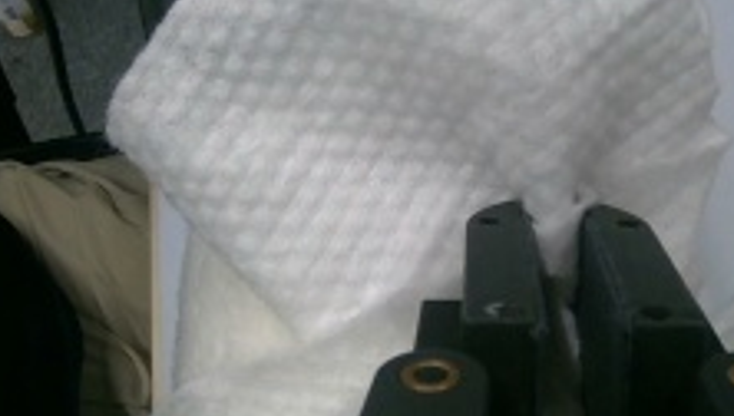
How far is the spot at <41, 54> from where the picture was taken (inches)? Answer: The camera is 52.1in from the spot at <41, 54>.
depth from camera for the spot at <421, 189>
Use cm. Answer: Depth: 11.8cm.
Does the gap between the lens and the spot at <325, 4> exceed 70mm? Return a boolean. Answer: true
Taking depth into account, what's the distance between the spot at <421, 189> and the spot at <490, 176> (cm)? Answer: It comes to 1.2cm.
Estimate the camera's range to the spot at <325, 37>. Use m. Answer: Its depth is about 0.108m.
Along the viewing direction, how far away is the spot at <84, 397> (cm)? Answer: About 42.4cm from the camera.
